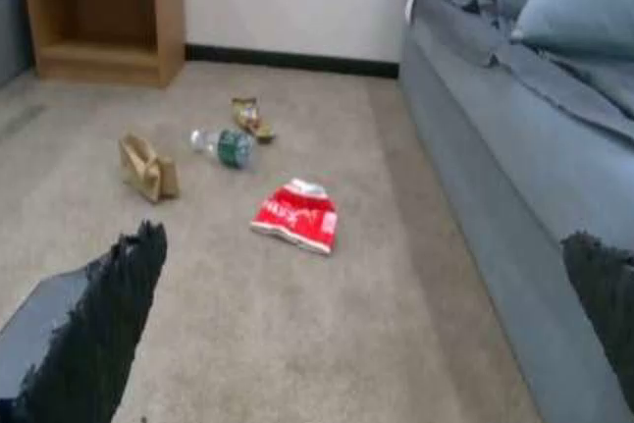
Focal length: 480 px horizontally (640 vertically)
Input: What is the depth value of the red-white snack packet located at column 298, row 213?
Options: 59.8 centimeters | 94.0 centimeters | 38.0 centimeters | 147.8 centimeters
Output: 94.0 centimeters
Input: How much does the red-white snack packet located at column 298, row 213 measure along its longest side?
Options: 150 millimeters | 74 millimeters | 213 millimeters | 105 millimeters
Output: 150 millimeters
